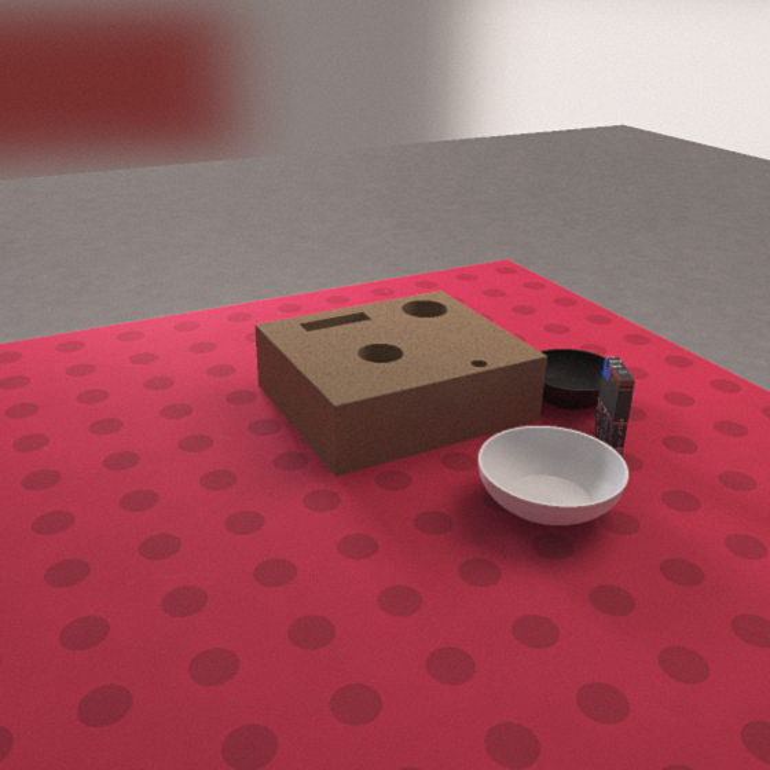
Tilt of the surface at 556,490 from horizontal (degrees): 0
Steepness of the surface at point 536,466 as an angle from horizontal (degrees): 37
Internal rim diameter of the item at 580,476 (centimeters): 10.0
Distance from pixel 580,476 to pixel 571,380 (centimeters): 16.6
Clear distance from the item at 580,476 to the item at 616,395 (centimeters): 3.9
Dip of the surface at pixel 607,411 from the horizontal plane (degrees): 90
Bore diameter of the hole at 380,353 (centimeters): 3.8
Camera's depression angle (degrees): 27
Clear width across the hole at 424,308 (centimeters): 4.3
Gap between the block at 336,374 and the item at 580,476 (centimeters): 5.0
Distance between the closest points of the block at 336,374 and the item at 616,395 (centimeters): 4.6
